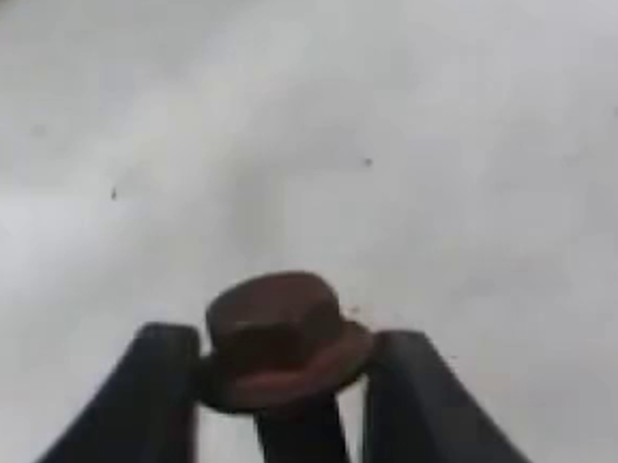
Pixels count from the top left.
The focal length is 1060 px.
**What's the distance to the surface at (548, 234) from the camera position? A rough figure will do.**
0.19 m.

**delta depth the surface at (391, 271) vs the surface at (138, 346)? A rough figure will do.**
0.08 m.

**Pick the nearer of the surface at (318, 309) and the surface at (342, 166).**
The surface at (318, 309).

**What's the distance to the surface at (350, 223) from the camera position? A rough figure will do.**
0.19 m.

